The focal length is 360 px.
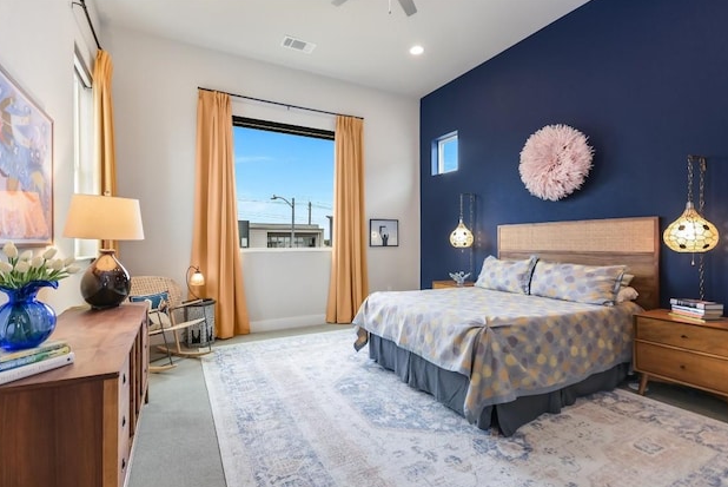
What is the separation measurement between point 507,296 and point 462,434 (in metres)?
1.60

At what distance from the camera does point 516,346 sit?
89.4 inches

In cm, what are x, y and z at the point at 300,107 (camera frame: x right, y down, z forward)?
(-86, -184, 483)

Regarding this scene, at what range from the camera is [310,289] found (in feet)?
16.3

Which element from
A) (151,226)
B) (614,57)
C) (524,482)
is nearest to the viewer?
(524,482)

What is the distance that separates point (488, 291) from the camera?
373 cm

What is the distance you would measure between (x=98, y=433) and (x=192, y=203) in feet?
11.3

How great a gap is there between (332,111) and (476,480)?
4628 mm

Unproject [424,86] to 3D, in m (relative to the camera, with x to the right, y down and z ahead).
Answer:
(0.91, -2.36, 5.39)

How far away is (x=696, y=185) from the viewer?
2847 millimetres

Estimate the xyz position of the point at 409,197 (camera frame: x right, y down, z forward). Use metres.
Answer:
(0.73, -0.74, 5.80)

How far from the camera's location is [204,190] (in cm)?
420

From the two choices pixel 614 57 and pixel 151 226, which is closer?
pixel 614 57

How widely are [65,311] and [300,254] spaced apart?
2.94 meters

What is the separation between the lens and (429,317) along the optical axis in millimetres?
2616

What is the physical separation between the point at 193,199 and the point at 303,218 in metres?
1.47

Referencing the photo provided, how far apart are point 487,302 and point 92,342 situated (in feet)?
8.94

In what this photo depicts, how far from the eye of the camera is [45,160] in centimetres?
198

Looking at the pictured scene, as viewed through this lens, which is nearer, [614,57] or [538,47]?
[614,57]

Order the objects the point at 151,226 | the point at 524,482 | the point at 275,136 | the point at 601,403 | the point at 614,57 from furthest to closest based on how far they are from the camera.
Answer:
1. the point at 275,136
2. the point at 151,226
3. the point at 614,57
4. the point at 601,403
5. the point at 524,482

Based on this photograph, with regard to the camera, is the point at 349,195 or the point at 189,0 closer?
the point at 189,0

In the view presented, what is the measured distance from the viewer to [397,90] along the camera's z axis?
5.49 metres

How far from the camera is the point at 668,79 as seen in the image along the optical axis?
9.88 feet
